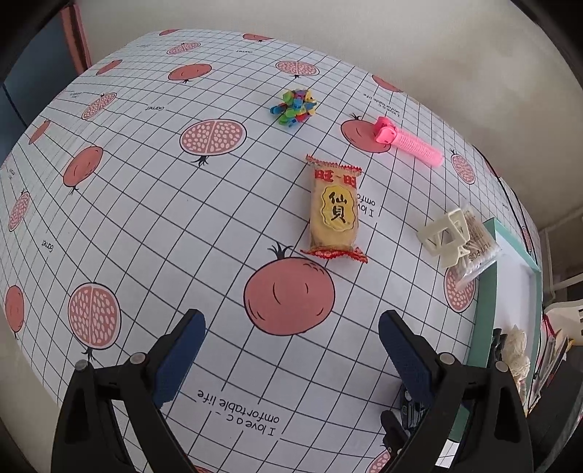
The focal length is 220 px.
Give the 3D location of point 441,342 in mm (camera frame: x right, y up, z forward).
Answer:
(158, -97, 179)

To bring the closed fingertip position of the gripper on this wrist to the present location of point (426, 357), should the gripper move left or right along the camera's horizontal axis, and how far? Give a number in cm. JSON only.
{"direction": "right", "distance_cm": 5.4}

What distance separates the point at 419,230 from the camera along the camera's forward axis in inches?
8.09

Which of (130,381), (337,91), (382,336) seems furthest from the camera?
(337,91)

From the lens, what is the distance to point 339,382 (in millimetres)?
156

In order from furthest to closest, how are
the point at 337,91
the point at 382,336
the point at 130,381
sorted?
the point at 337,91 > the point at 382,336 > the point at 130,381

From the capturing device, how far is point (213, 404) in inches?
5.32

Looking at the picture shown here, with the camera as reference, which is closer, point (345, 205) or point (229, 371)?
point (229, 371)

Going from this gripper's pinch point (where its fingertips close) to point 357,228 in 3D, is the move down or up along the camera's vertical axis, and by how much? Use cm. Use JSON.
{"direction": "up", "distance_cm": 5.2}

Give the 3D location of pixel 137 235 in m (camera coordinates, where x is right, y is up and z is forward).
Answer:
(-0.134, 0.013, 0.164)

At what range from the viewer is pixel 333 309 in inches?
6.83

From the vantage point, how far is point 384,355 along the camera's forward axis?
0.168 metres

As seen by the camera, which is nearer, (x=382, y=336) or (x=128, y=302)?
(x=382, y=336)

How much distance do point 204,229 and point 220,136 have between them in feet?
0.360

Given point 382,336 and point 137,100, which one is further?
point 137,100

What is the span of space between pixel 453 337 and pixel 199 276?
26.3 centimetres

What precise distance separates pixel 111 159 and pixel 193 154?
11.0 cm

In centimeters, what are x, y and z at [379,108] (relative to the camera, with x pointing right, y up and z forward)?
(14.0, 22.0, 27.6)

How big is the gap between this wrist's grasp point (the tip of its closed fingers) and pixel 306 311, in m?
0.044

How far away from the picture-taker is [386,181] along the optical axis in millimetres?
226

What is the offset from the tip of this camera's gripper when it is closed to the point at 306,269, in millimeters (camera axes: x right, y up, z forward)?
(14, 19, 50)

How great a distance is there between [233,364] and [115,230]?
0.159 meters

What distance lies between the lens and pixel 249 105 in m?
0.231

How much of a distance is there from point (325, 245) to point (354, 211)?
39 mm

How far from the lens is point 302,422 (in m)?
0.141

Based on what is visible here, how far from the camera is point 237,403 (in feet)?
0.455

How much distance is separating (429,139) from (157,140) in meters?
0.386
